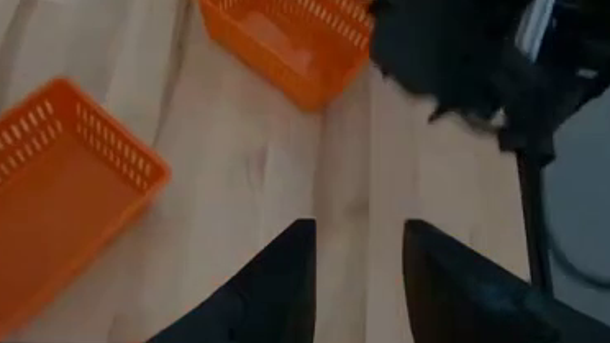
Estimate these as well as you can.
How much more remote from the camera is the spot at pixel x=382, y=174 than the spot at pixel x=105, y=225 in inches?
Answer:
2.9
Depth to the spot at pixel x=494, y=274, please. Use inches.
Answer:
3.1
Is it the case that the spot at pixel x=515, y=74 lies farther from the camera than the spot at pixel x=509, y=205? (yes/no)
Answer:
no
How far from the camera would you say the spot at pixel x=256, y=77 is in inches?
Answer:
19.2
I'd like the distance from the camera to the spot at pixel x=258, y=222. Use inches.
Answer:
17.0
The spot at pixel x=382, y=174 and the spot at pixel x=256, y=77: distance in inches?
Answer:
5.7
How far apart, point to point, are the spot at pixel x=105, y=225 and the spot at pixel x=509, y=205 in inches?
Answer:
13.8
